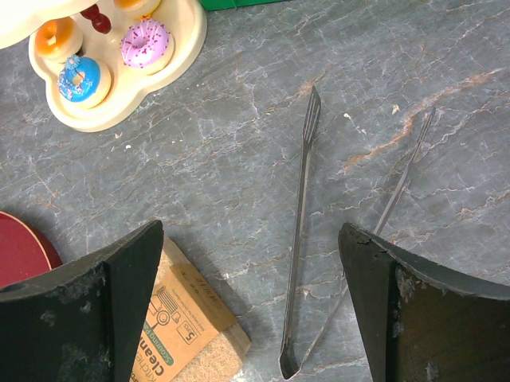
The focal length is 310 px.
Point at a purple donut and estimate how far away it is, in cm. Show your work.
Position in the image: (144, 44)
Opposite edges: (122, 55), (168, 31)
Size in pixels = √((168 - 122)² + (55 - 31)²) = 52 px
Actual size ≈ 6.5 cm
Distance from the camera = focal length × actual size / size in pixels = 310 × 6.5 / 52 = 38.8 cm
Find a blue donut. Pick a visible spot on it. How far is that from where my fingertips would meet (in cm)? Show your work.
Where the fingertips would meet: pixel (249, 229), depth ≈ 14.9 cm
Blue donut: pixel (84, 67), depth ≈ 39.7 cm
Ahead = object depth - fingertip depth = 39.7 - 14.9 = 24.8 cm
Right of the fingertips ≈ -21.6 cm
Down from the fingertips ≈ -17.8 cm
Distance = √(ahead² + right² + down²) = √(24.8² + (-21.6)² + (-17.8)²) = 37.4 cm
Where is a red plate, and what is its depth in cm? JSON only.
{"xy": [27, 254], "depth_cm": 39.8}
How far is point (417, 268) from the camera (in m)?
0.089
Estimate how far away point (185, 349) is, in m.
0.266
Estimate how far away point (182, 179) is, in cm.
36.5
